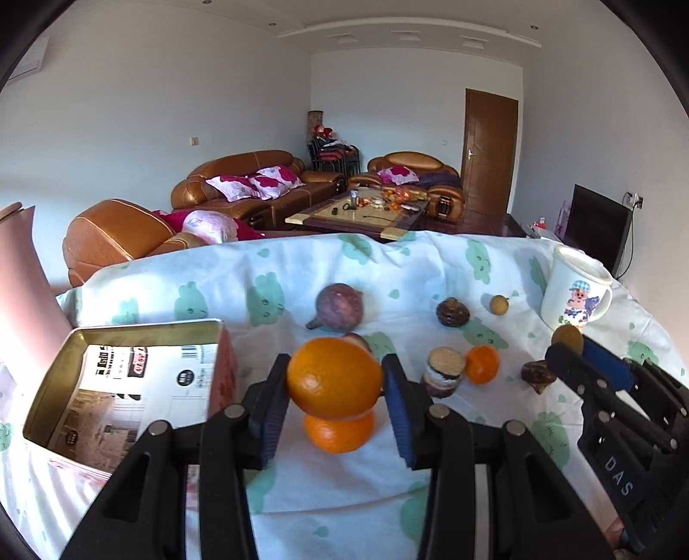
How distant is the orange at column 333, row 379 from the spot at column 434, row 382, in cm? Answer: 13.5
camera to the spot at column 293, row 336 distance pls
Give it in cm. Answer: 26.3
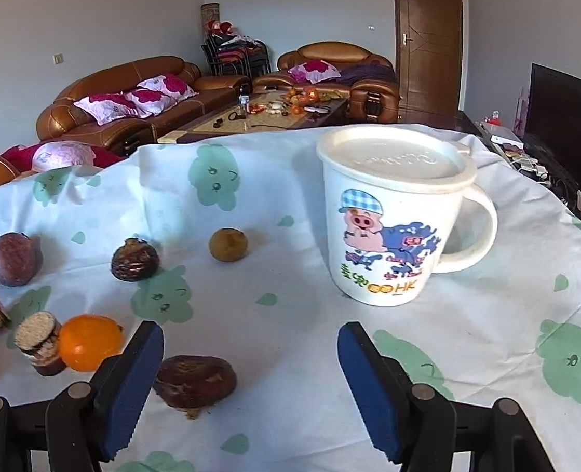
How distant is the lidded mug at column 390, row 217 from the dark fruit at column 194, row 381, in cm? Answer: 12.4
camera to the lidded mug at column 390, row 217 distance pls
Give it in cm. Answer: 15.8
